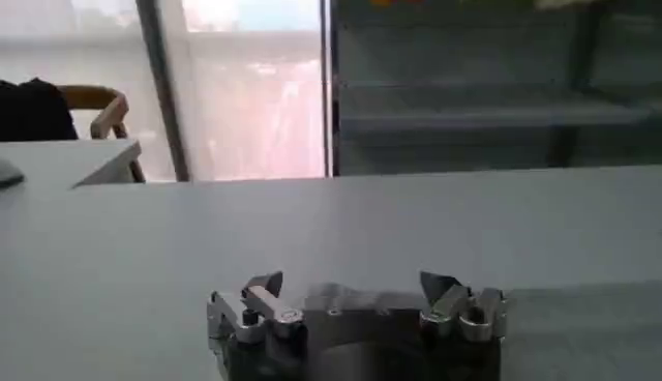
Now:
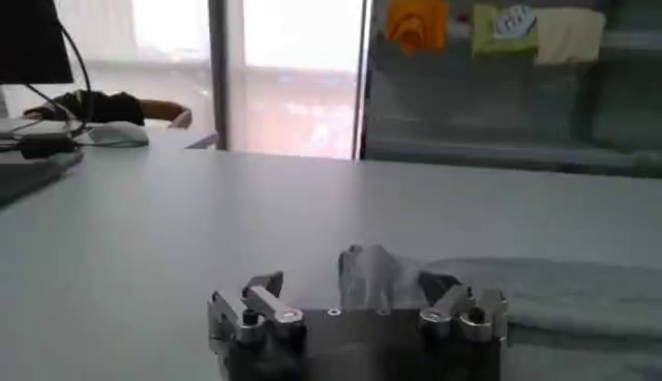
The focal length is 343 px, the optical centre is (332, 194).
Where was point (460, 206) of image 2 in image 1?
[499, 277]
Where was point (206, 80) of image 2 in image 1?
[141, 53]
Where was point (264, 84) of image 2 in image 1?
[212, 53]
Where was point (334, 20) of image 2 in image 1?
out of view
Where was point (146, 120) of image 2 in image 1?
[73, 111]
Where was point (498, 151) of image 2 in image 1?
[493, 119]
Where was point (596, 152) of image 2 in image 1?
[602, 109]
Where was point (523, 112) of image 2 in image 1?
[514, 64]
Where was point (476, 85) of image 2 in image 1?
[460, 36]
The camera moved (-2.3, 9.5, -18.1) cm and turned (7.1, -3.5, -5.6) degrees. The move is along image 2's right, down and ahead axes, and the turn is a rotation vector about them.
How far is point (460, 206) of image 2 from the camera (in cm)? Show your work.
In image 1: (499, 277)
Lens distortion: small
Without the rotation = (499, 277) rotated by (-7.1, 3.5, 5.6) degrees = (522, 346)
Shift in y = 346 - 206 = 140 px
Pixels from centre = 346 - 194 = 152 px
Depth = (focal length · move down - pixels from centre · move ahead) / shift = (343 · 9.5 - 152 · (-18.1)) / 140 = (3258.5 - (-2751.2)) / 140 = 6009.7 / 140 = 42.9 cm
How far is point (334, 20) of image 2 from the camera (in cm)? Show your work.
In image 1: out of view, so can't triangulate
Depth ≈ 154.1 cm
